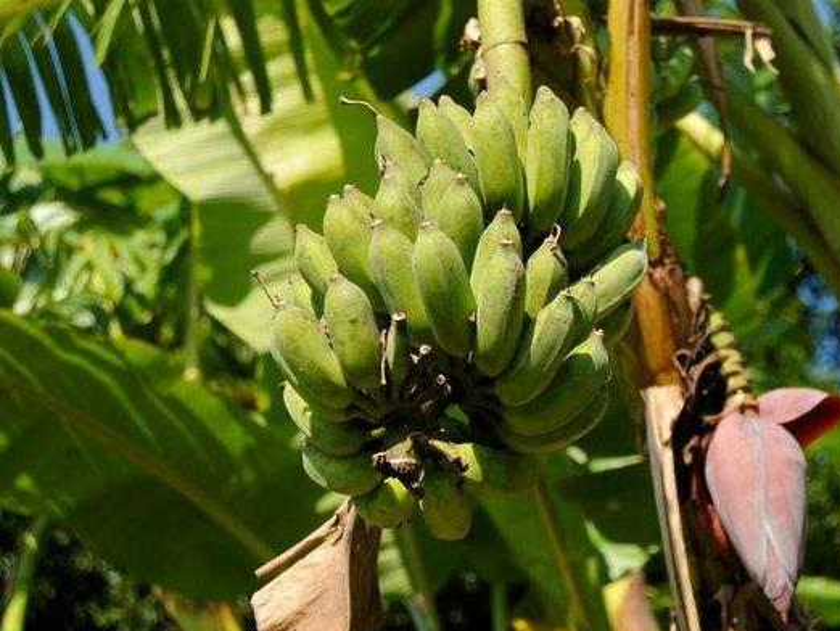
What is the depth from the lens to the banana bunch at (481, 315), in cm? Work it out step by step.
Edges: (446, 98), (446, 541)
Physical size across the view ≈ 34.6 cm
Apparent size = 541 − 98 = 443 px
Focal length ≈ 2370 px
Depth = focal length × physical size / apparent size = 2370 × 34.6 / 443 = 185.1 cm
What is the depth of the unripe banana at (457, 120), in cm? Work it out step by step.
Edges: (438, 101), (471, 143)
Physical size across the view ≈ 4.5 cm
Apparent size = √((471 − 438)² + (143 − 101)²) = 53 px
Depth = focal length × physical size / apparent size = 2370 × 4.5 / 53 = 201.2 cm
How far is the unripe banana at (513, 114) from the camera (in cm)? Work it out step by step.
Edges: (488, 80), (525, 155)
Physical size across the view ≈ 7.0 cm
Apparent size = √((525 − 488)² + (155 − 80)²) = 84 px
Depth = focal length × physical size / apparent size = 2370 × 7.0 / 84 = 197.5 cm
